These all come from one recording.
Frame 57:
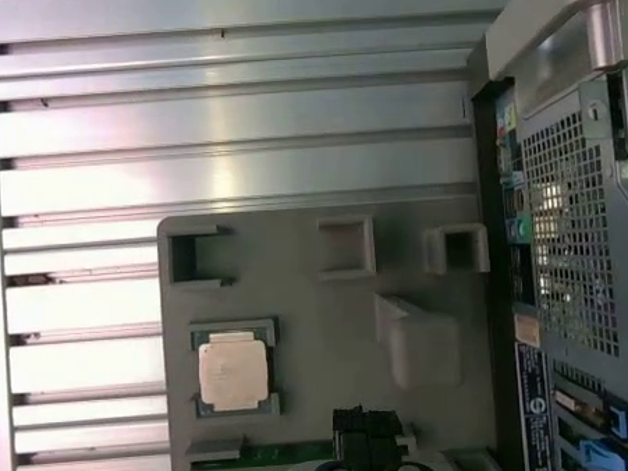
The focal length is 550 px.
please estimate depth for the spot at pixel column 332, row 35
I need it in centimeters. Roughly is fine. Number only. 38
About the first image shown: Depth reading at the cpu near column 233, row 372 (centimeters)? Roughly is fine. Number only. 35
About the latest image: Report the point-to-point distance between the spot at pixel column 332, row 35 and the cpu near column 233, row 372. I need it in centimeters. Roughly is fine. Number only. 24
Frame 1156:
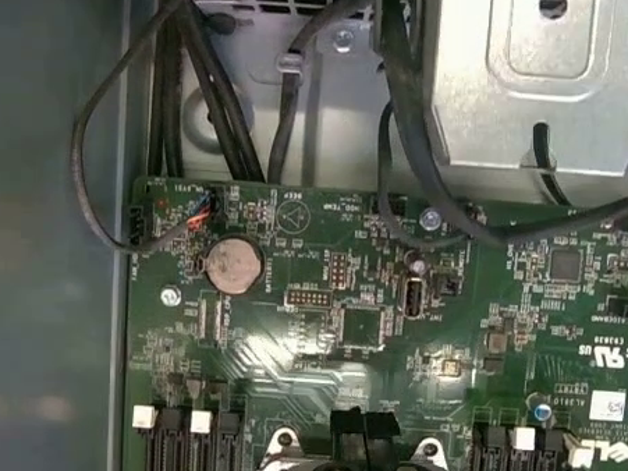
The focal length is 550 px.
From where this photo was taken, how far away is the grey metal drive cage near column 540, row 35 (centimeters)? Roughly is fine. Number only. 12
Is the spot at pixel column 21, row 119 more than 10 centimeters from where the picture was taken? Yes
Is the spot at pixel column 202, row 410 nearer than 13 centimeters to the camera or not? No
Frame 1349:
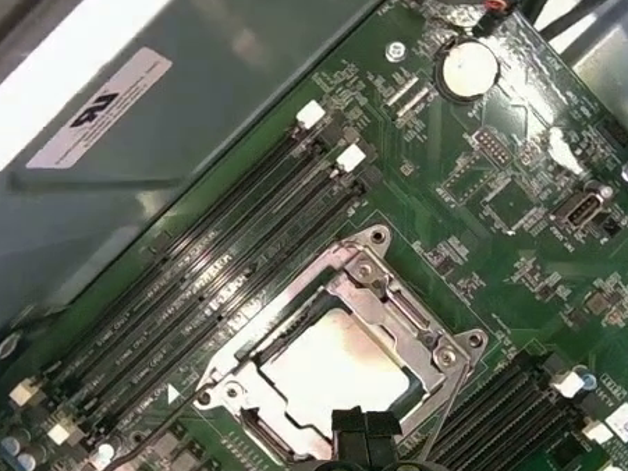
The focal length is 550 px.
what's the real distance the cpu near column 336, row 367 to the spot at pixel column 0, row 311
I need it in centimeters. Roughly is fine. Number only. 12
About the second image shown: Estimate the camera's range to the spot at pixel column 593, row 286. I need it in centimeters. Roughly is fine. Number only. 21
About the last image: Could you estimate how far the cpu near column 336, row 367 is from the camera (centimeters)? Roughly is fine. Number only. 21
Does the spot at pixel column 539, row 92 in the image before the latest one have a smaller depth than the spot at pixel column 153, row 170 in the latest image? Yes
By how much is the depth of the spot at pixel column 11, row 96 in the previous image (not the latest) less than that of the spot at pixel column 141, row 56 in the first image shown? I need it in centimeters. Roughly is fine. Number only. 25
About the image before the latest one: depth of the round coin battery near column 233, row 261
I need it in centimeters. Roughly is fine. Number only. 20
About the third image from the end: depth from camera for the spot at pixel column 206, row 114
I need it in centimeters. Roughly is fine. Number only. 38
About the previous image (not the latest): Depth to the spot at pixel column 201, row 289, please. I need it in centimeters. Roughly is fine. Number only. 21
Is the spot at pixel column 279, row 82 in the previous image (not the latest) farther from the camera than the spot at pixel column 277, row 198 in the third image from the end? No
